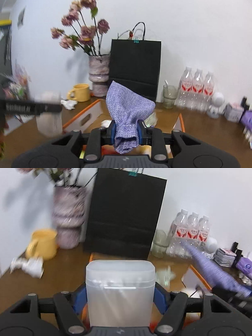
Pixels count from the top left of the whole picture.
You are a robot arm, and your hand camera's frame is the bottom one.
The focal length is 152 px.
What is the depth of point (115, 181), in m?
0.494
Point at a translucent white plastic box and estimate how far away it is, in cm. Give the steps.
Position in the image: (119, 291)
Endpoints: (86, 293), (153, 293)
Span in pixels = 153 - 86 = 67 px
Real span: about 6.0 cm
Depth = focal length * real span / span in pixels = 152 * 6.0 / 67 = 13.6 cm
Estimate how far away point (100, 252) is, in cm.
58.5
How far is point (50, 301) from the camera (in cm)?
9.1
